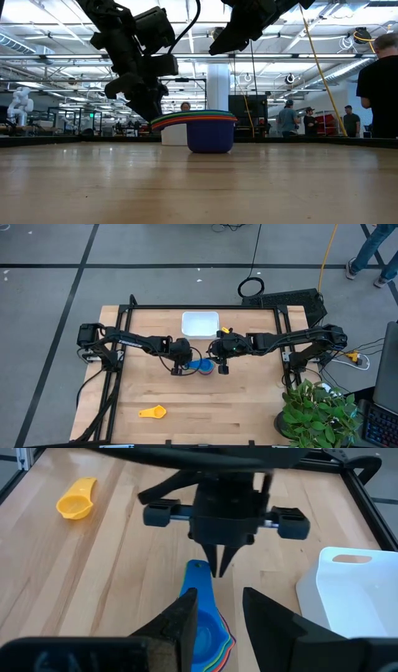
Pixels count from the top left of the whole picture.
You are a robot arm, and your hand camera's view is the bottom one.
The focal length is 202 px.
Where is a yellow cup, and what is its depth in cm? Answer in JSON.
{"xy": [76, 503], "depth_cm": 35.1}
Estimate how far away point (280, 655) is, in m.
0.065
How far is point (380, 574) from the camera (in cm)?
29.4
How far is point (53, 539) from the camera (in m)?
0.329
